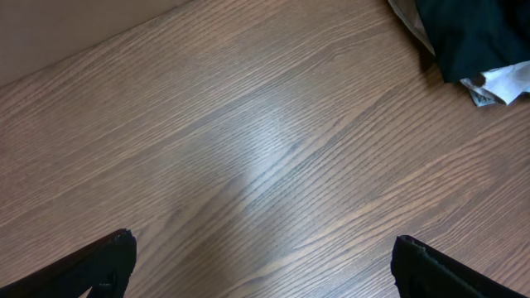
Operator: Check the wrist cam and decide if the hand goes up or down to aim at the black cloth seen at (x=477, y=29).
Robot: Up.
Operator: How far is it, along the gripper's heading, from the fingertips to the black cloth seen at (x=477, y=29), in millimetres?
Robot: About 289 millimeters.
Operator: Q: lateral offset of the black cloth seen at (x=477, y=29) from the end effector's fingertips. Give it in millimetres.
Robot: 260 millimeters to the right.
